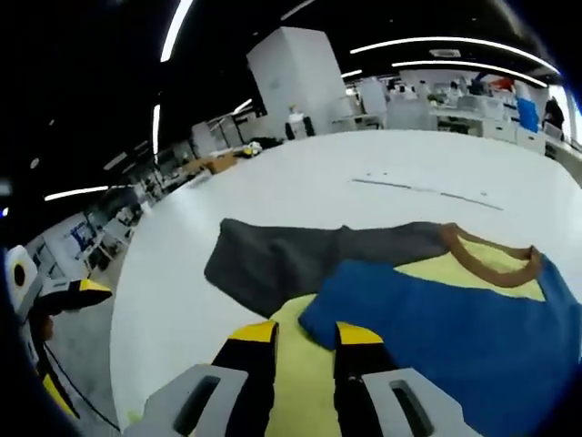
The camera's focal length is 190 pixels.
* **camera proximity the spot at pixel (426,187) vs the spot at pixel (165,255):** the spot at pixel (426,187)
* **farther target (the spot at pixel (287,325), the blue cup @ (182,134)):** can't see any blue cup
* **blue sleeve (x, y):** (454,328)
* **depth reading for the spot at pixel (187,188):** 1.070 metres
